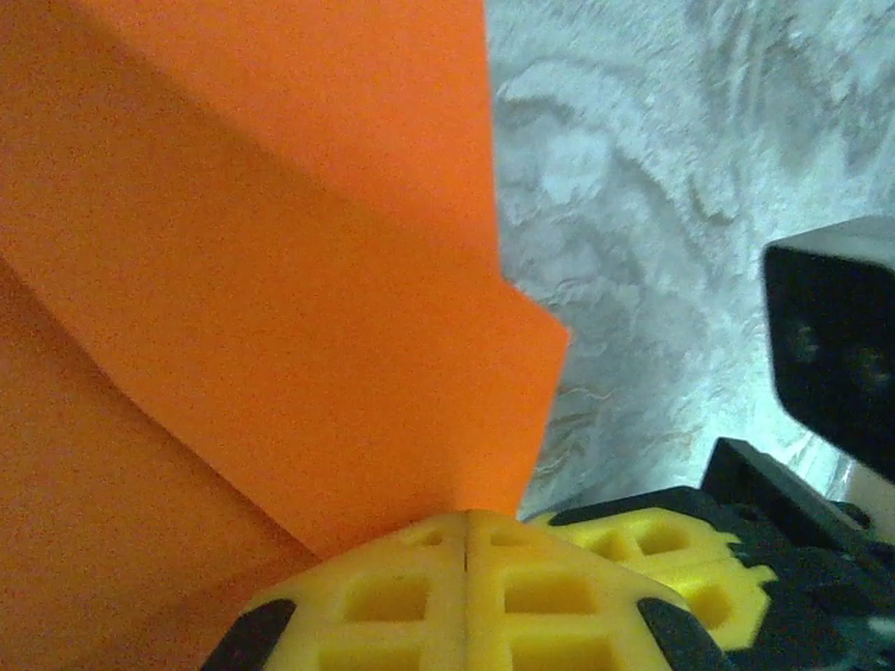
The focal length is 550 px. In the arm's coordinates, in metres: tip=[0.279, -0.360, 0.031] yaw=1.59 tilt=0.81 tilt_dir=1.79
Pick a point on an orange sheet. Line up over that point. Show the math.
Orange sheet: pixel (355, 373)
Spot straight below the gripper: (410, 510)
Gap right in the picture: about -0.014 m
Gap up in the picture: about 0.032 m
Picture right, in the arm's axes = (cos(yaw), sin(yaw)) = (cos(1.59), sin(1.59)) = (-0.019, 1.000)
Picture up, in the arm's axes = (-sin(yaw), cos(yaw)) = (-1.000, -0.019)
Move = gap right * picture right + gap up * picture up = -0.014 * (-0.019, 1.000) + 0.032 * (-1.000, -0.019) = (-0.032, -0.015) m
New position = tip + move = (0.279, -0.360) + (-0.032, -0.015) = (0.247, -0.375) m
Length of the move = sqrt((-0.032)^2 + (-0.015)^2) = 0.035 m
Lined up before moving (within 0.02 m)? 0.035 >= 0.02, so no
